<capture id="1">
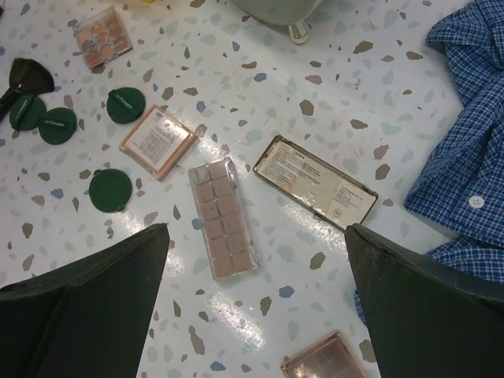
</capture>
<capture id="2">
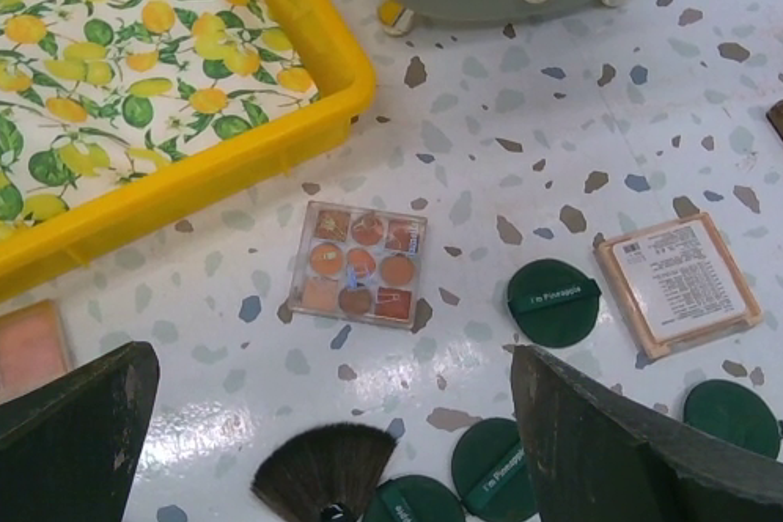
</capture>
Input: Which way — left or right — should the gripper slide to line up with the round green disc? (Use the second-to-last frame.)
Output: left
